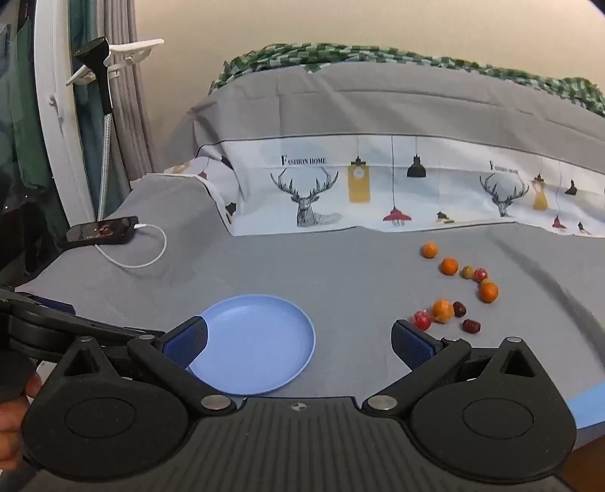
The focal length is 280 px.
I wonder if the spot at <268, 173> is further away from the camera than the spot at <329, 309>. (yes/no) Yes
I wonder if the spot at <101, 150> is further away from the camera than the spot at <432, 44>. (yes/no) Yes
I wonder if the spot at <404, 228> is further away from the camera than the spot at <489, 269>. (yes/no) Yes
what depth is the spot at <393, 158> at 0.718 m
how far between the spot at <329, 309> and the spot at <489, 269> 0.376 m
